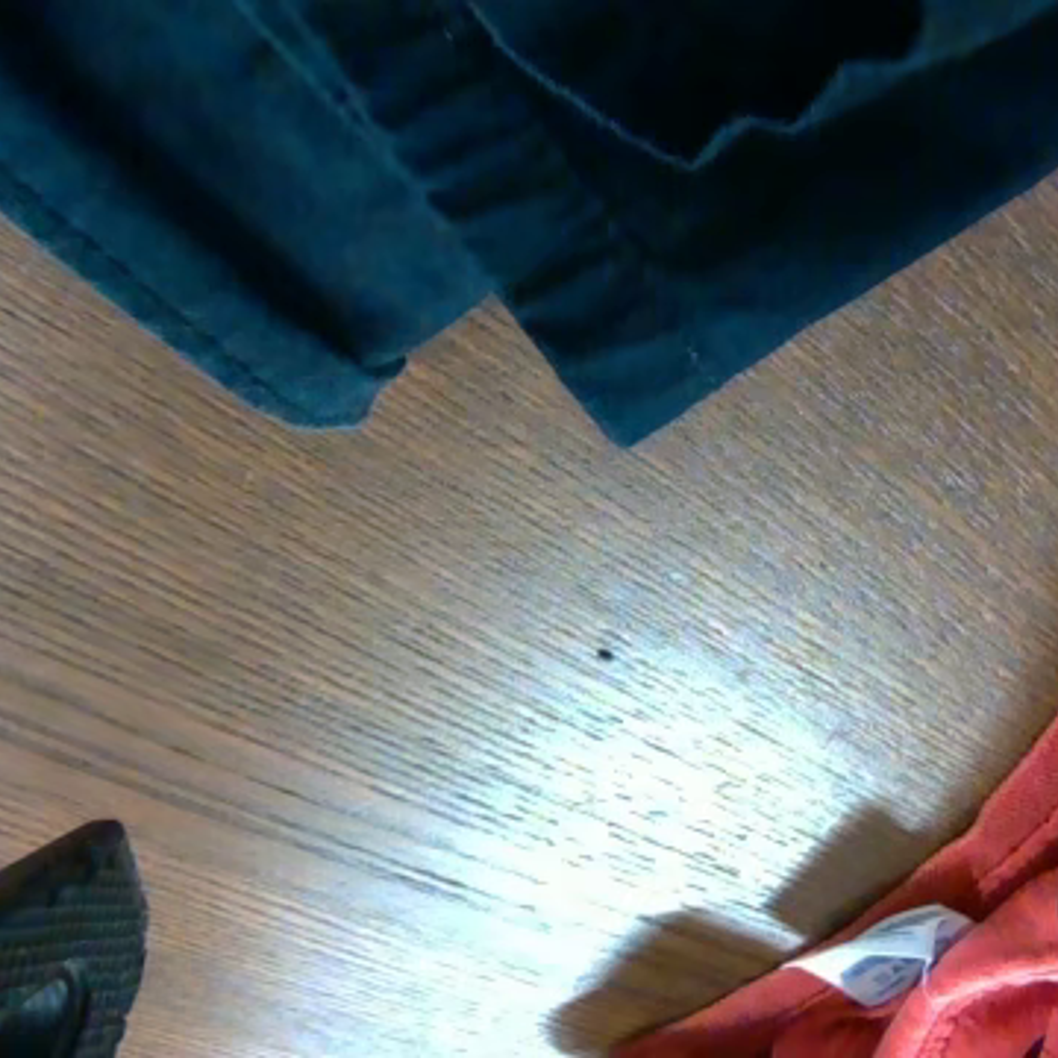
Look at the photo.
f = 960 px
Operator: Give me the longest visible dimension of the small white label. I need it in metres. Roughly is fine.
Robot: 0.03 metres
Operator: Let me know the depth of the navy garment. I need it in metres. Roughly is fine.
Robot: 0.09 metres
